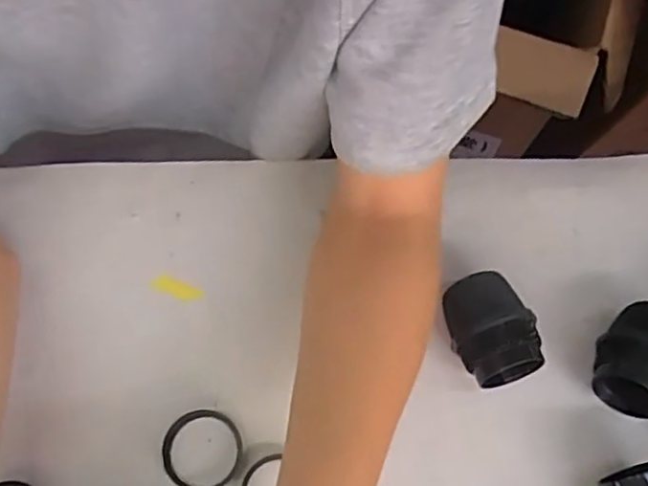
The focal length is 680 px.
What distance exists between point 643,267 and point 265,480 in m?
0.268

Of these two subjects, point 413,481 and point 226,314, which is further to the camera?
point 226,314

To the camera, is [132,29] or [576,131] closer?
[132,29]

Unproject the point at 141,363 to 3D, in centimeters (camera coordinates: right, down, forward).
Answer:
(-10.8, 7.1, 40.3)

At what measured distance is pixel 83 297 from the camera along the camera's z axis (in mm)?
410

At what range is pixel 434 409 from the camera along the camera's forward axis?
38.7cm

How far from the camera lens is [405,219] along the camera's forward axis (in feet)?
1.159

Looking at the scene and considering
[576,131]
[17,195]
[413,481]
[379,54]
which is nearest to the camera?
[379,54]

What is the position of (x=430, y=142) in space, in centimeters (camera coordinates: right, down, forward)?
(5.2, -4.9, 33.4)

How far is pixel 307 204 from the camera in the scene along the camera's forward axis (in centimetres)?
42.9

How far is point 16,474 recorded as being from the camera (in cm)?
37.2

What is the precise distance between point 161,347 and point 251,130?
147mm

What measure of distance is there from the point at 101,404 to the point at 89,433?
17mm

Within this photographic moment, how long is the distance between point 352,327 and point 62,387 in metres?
0.184

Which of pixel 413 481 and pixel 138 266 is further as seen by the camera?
pixel 138 266

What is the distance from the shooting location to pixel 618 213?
0.443 metres

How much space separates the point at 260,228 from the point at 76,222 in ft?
0.372

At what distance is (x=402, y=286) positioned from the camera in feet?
1.097

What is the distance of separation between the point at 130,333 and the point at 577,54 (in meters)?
0.546

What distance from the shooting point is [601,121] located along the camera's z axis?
0.866 metres

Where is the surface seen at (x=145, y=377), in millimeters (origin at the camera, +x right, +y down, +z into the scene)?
(-105, 79, 401)

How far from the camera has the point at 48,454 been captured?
38.0 cm

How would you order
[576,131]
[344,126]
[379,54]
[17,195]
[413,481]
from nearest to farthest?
[379,54] < [344,126] < [413,481] < [17,195] < [576,131]
